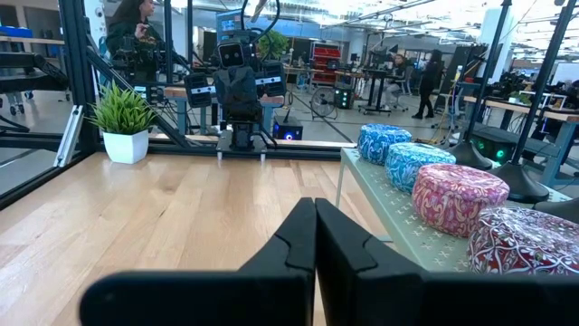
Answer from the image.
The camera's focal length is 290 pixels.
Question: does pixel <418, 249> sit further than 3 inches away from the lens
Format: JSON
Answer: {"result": true}

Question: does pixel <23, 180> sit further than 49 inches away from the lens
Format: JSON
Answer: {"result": false}

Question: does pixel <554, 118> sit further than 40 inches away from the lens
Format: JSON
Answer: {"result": true}

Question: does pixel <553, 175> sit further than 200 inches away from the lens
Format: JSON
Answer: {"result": false}

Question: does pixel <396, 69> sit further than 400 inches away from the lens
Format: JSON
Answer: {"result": false}

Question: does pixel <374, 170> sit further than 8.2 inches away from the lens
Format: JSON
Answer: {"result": true}

